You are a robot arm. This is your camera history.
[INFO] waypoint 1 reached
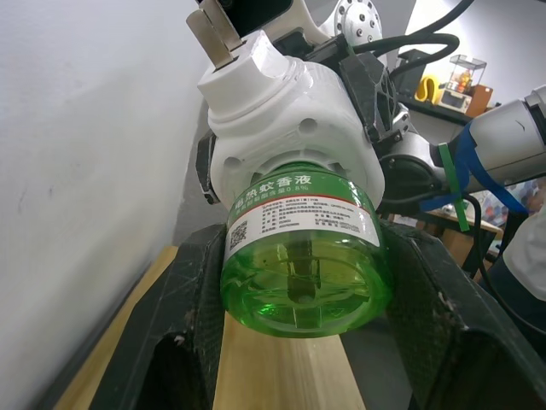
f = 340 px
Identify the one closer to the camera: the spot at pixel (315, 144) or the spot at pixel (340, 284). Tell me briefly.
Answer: Closer: the spot at pixel (340, 284)
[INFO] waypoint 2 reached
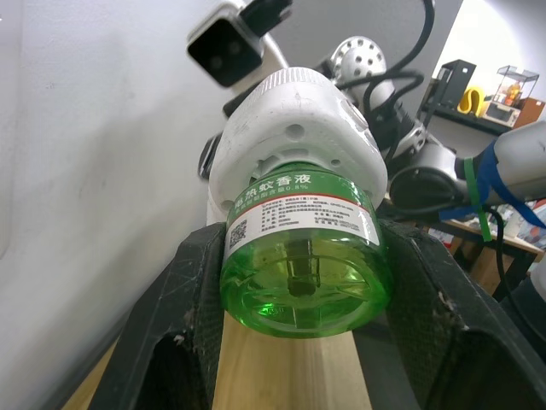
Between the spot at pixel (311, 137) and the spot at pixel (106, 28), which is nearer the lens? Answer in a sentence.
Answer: The spot at pixel (311, 137) is closer.
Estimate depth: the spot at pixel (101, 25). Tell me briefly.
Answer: 0.281 m, roughly.
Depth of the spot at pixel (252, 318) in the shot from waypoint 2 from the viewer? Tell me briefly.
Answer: Roughly 0.086 m from the viewpoint.
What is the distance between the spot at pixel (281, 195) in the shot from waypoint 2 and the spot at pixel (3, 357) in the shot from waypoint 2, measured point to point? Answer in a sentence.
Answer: It's about 0.305 m.
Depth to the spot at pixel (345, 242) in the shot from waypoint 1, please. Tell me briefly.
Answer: Roughly 0.077 m.
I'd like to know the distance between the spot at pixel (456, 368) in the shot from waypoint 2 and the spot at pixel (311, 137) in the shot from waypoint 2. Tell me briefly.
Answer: About 0.070 m apart.
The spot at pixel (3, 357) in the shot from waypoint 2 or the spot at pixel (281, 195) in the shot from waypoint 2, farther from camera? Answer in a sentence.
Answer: The spot at pixel (3, 357) in the shot from waypoint 2 is farther.
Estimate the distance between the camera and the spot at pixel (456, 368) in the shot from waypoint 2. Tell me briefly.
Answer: Maybe 0.060 m.
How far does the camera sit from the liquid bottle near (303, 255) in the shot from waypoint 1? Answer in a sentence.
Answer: It's 0.080 m away.
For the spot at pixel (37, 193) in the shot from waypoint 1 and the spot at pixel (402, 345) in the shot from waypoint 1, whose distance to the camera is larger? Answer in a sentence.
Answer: The spot at pixel (37, 193) in the shot from waypoint 1 is the more distant one.
